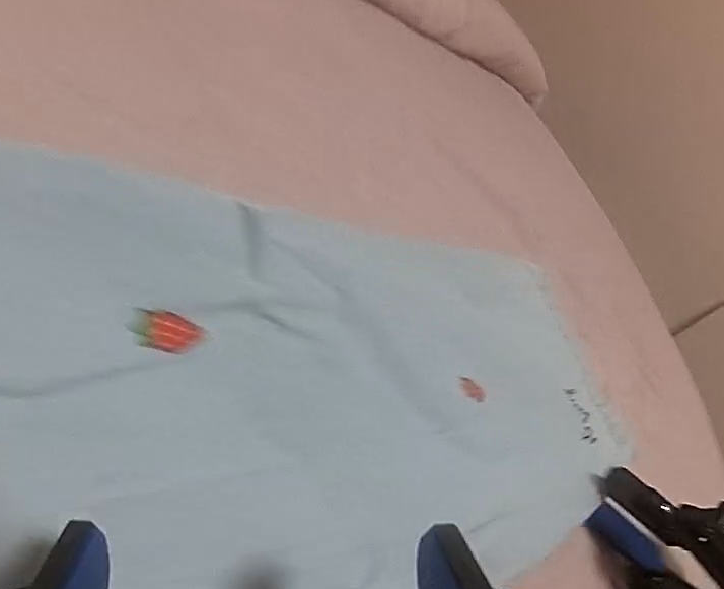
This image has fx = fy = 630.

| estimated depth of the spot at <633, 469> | 39.7 centimetres |
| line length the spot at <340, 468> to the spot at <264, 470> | 3.3 centimetres |
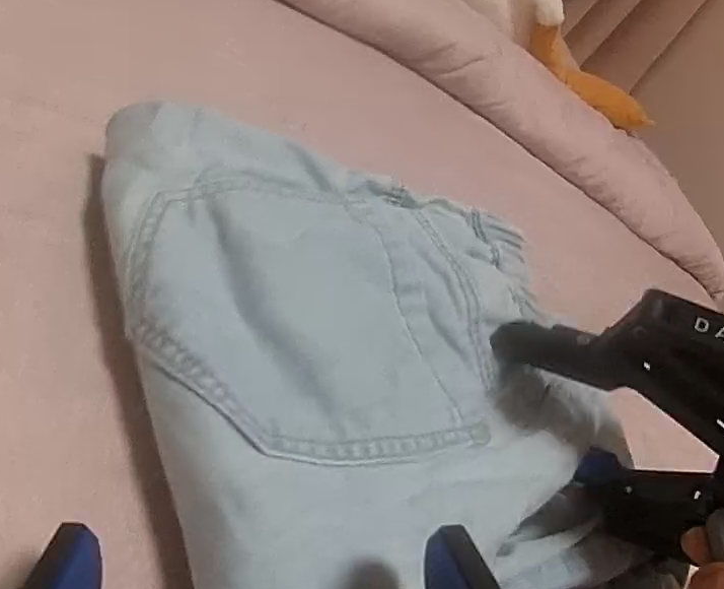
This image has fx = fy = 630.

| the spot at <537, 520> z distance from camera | 20.7 centimetres |
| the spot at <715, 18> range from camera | 146.1 centimetres |
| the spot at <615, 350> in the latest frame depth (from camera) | 19.0 centimetres |
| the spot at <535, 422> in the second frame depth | 21.2 centimetres |
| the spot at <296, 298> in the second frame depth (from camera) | 18.0 centimetres |
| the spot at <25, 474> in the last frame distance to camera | 12.7 centimetres |
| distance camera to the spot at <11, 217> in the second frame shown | 17.8 centimetres |
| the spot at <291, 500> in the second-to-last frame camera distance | 18.1 centimetres |
